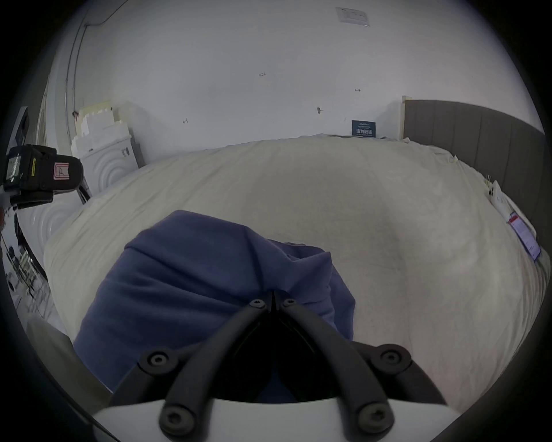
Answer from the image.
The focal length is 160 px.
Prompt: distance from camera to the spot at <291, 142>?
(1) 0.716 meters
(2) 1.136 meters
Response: 1

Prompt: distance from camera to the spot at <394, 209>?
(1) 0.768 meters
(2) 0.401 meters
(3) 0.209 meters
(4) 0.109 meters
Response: 3

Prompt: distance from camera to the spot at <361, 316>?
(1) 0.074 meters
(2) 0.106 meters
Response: 2

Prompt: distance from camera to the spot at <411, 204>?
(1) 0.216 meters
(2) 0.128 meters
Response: 1

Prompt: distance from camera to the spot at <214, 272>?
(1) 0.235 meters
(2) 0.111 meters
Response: 2

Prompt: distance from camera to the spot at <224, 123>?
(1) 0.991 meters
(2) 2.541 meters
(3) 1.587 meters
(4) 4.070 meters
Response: 1

